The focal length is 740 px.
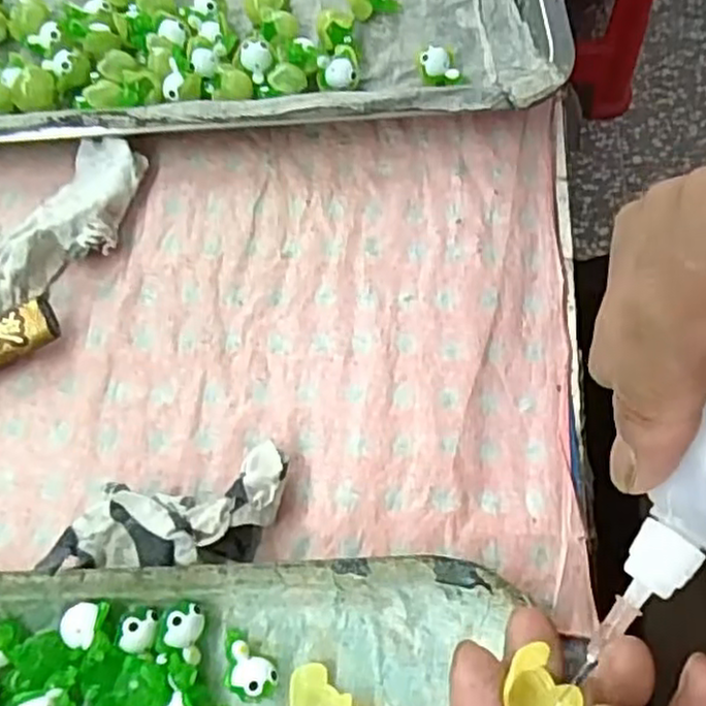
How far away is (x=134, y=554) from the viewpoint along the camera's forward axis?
0.906 feet

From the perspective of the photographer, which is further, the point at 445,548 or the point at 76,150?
the point at 76,150

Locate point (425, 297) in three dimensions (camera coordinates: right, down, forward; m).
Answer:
(0.033, -0.024, 0.324)

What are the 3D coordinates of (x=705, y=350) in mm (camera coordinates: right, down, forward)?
(74, -1, 151)

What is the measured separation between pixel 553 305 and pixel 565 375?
33 millimetres

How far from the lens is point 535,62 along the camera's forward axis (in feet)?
1.164

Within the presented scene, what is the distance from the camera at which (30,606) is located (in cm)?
26.8

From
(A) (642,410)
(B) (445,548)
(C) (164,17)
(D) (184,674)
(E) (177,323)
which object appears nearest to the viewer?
(A) (642,410)

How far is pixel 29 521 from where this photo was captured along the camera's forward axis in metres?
0.293

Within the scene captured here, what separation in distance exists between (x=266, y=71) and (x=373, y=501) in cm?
21.2

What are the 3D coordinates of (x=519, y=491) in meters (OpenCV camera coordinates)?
(0.067, 0.056, 0.294)

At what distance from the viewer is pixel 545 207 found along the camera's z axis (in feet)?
1.145

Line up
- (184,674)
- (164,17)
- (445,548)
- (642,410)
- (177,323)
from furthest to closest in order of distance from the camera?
(164,17) → (177,323) → (445,548) → (184,674) → (642,410)

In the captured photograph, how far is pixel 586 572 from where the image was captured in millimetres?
275

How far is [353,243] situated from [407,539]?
0.437 ft

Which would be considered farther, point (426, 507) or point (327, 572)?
point (426, 507)

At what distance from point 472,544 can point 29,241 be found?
8.67 inches

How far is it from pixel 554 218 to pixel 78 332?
0.221 meters

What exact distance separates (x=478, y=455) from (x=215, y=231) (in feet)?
0.507

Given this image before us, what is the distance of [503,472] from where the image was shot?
29.7cm

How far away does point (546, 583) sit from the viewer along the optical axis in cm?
27.5

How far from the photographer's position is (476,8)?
1.240 feet
